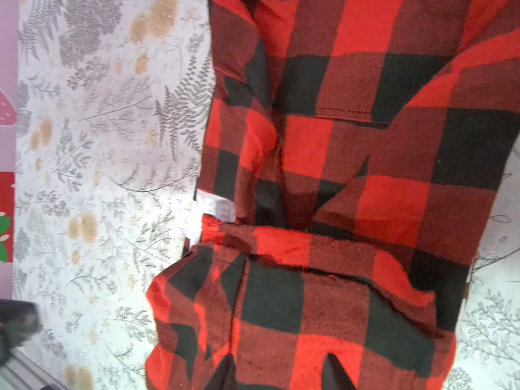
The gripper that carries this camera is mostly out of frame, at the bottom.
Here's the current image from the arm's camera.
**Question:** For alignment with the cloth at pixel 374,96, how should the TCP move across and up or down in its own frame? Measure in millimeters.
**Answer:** 68 millimeters right, 79 millimeters up.

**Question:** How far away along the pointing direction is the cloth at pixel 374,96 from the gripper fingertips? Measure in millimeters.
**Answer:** 134 millimeters.

